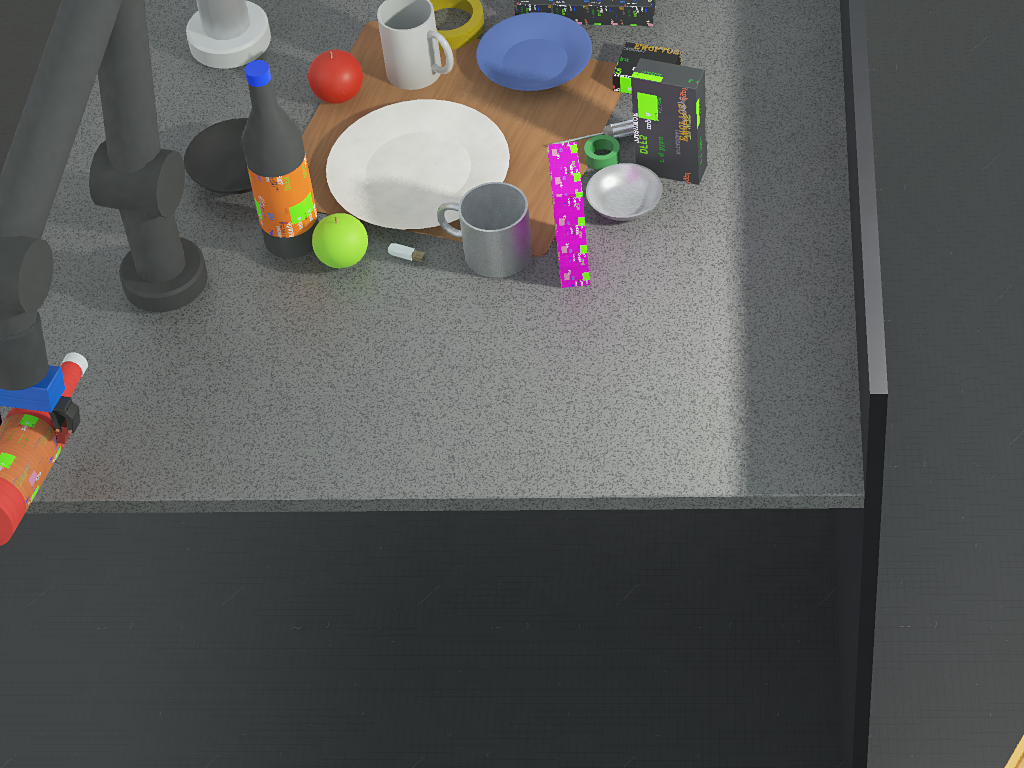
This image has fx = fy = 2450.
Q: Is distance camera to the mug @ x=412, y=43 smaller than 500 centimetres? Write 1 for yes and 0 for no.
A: 1
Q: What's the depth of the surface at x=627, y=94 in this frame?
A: 337 centimetres
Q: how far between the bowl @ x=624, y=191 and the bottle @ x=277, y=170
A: 47 centimetres
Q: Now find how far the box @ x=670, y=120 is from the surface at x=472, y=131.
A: 30 centimetres
